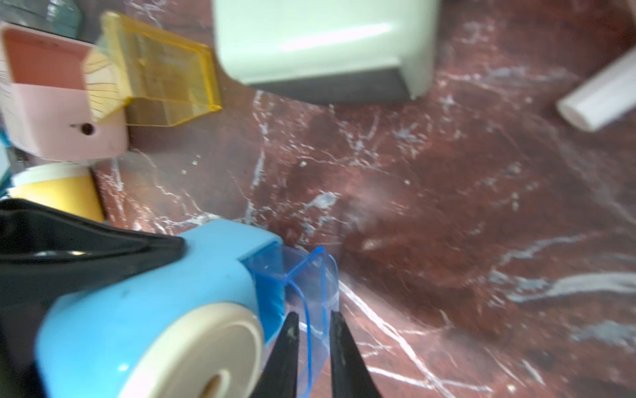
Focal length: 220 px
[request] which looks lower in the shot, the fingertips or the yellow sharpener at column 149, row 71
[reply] the fingertips
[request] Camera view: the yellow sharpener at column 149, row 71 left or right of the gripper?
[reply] left
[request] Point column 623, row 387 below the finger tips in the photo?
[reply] yes
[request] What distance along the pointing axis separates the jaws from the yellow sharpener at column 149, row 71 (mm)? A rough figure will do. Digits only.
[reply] 52
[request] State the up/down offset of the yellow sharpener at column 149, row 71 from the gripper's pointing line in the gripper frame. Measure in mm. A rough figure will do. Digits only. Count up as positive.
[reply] 90
